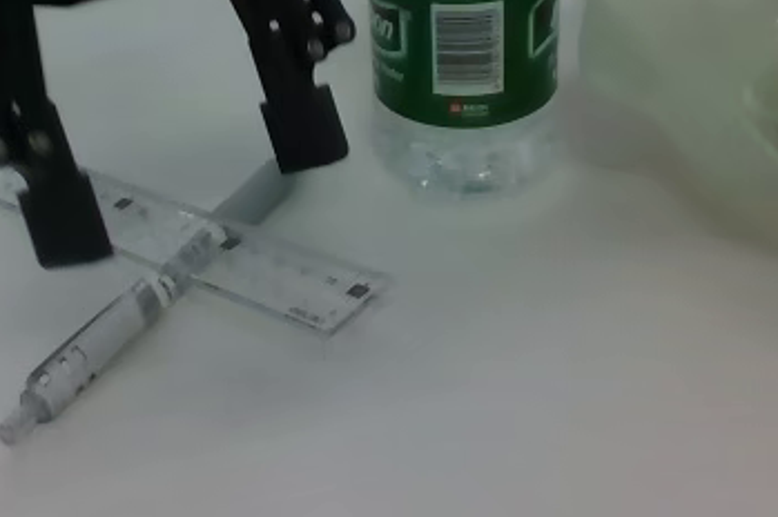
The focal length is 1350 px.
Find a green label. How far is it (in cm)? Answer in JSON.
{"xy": [467, 45], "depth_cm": 39.9}
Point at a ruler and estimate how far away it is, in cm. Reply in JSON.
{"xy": [264, 277], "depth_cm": 40.5}
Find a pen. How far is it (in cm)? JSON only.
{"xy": [130, 319], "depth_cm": 38.4}
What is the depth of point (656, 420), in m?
0.342
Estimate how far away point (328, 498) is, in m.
0.329
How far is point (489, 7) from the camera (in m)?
0.393
